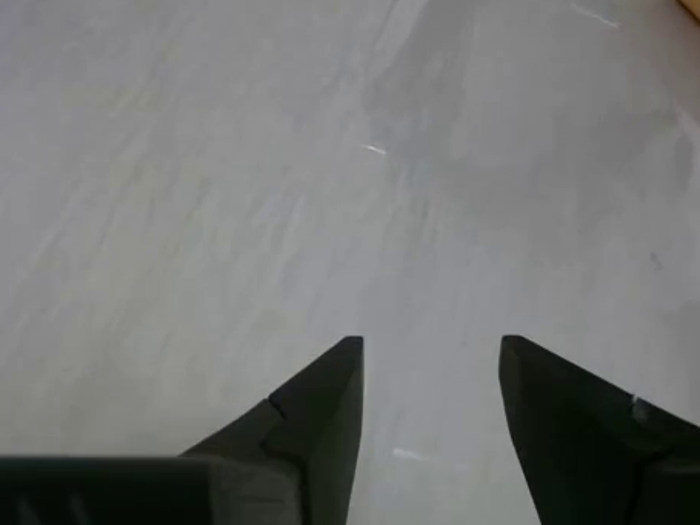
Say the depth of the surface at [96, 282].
approximately 204 millimetres
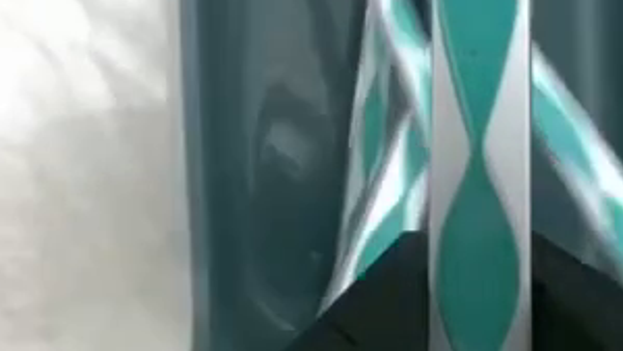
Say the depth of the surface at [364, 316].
approximately 75 millimetres
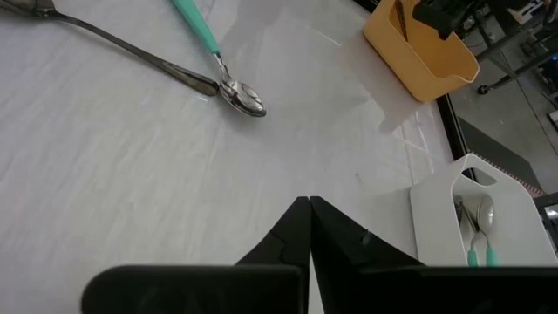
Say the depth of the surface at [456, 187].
approximately 364 millimetres
